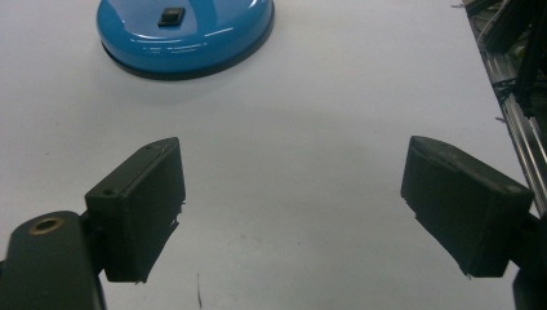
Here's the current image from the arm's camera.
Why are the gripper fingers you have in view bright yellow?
They aren't yellow; the gripper fingers in view are black or very dark grey.
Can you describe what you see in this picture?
I see my two dark gripper fingers held open above a pale tabletop, with a shiny blue rounded object with a dark base near the top edge and some metal framing at the right.
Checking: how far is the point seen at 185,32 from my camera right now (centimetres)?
Roughly 19.3 centimeters.
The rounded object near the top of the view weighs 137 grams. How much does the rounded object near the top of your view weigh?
It weighs 137 grams.
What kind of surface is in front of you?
It's a flat, pale white or grey surface with a few small dark marks on it.
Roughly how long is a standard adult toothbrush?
A standard adult toothbrush is roughly 19 centimetres long.
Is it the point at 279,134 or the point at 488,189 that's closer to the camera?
The nearer one is the point at 488,189.
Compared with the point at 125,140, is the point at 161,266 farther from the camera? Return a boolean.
false
